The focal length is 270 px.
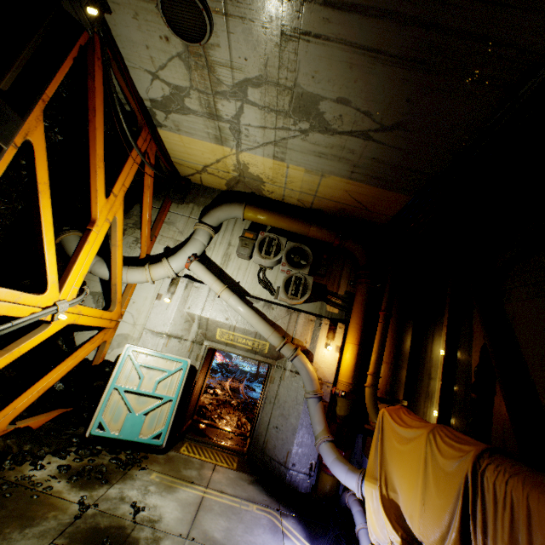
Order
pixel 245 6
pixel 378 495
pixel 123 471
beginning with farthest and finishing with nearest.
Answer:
1. pixel 123 471
2. pixel 378 495
3. pixel 245 6

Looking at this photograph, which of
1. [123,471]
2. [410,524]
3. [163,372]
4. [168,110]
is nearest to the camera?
[410,524]

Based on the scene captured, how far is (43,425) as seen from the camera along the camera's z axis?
5703 mm

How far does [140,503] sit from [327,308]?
19.0 ft

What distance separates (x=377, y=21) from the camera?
3510 mm

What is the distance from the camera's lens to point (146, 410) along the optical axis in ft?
20.3

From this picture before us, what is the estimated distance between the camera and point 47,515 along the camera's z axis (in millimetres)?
3645

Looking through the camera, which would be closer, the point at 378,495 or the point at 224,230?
the point at 378,495

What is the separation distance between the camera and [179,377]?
6793 mm

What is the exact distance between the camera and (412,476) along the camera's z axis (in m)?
4.34

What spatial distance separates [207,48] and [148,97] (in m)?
2.11

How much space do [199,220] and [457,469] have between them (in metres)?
7.46

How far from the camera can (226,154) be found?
694 centimetres

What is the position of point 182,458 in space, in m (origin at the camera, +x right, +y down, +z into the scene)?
(-2.06, 4.27, 6.25)

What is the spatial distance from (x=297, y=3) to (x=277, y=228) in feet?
17.7

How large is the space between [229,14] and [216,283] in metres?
5.37

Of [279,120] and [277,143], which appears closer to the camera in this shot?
[279,120]

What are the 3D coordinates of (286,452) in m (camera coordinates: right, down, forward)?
(0.34, 4.37, 6.61)

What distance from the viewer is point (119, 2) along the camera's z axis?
4.18 meters

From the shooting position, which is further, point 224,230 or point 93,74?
point 224,230

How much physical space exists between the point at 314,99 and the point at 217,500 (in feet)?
24.6

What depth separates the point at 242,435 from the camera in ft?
28.1

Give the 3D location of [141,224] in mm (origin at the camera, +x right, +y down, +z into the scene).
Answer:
(-4017, -1479, 8375)
